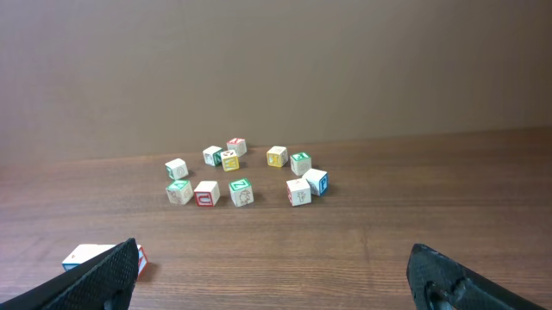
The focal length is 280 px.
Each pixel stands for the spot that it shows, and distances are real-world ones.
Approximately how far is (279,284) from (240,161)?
1.050ft

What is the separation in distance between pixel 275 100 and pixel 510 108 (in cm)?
48.2

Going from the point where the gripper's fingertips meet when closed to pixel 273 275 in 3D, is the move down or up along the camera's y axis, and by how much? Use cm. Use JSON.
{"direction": "down", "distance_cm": 10.2}

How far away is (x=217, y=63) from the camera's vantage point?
22.57 inches

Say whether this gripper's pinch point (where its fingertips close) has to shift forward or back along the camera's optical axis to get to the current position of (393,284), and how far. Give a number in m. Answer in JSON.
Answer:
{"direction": "forward", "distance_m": 0.191}

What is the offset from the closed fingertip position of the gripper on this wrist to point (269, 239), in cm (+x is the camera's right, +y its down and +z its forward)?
(-0.5, 7.8, 27.3)

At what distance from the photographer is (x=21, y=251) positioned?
40.7 cm

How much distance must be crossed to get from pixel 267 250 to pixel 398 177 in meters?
0.26

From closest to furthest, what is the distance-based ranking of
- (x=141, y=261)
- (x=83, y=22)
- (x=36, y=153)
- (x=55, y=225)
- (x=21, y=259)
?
(x=141, y=261)
(x=21, y=259)
(x=55, y=225)
(x=83, y=22)
(x=36, y=153)

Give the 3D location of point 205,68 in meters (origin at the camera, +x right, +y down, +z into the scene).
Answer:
(-0.140, -0.178, 0.579)

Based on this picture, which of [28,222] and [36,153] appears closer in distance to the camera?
[28,222]

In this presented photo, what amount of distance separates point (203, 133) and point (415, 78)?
0.47m

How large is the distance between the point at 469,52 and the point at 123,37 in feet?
2.23

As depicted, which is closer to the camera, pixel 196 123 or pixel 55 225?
pixel 55 225

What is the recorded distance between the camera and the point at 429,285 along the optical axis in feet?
0.27

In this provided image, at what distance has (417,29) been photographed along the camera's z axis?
1.701 feet

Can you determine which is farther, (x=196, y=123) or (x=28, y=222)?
(x=196, y=123)

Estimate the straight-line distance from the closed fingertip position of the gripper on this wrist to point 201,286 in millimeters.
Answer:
259

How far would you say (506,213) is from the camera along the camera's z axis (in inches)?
14.05

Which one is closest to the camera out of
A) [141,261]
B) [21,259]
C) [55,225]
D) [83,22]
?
[141,261]

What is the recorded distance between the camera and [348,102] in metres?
0.59

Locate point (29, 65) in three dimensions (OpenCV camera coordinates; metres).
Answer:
(-0.528, -0.192, 0.601)

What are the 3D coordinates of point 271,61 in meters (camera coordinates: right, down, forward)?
(-0.004, -0.187, 0.564)

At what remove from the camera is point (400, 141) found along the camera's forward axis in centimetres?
58.4

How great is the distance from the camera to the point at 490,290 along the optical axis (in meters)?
0.06

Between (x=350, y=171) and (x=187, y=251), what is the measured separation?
299mm

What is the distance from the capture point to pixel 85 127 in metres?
0.66
